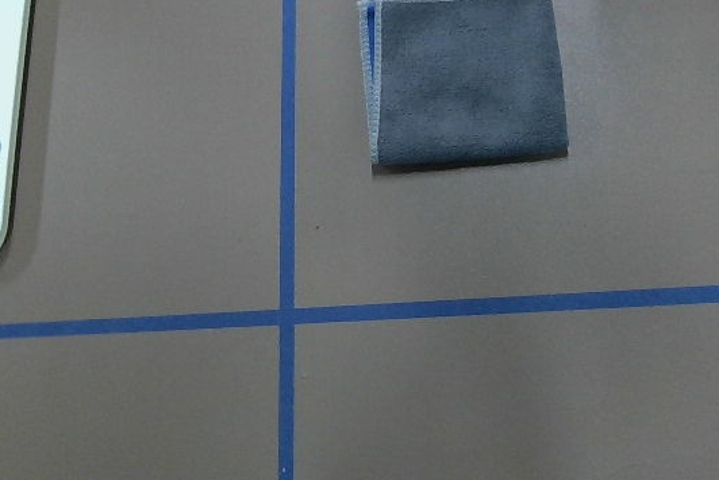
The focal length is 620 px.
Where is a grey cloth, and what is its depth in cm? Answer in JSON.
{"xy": [469, 62], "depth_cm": 40.4}
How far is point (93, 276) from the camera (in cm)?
43.1
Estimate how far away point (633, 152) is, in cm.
38.4
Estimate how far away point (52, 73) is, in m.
0.470
